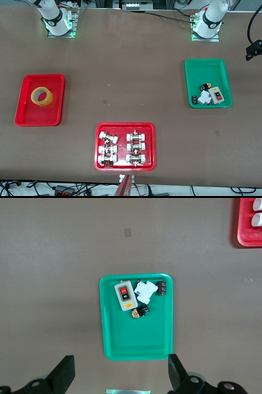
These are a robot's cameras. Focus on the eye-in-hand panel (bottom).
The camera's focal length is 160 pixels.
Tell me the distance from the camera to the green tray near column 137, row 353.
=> 0.632 metres
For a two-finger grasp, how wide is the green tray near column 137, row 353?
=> 0.270 metres
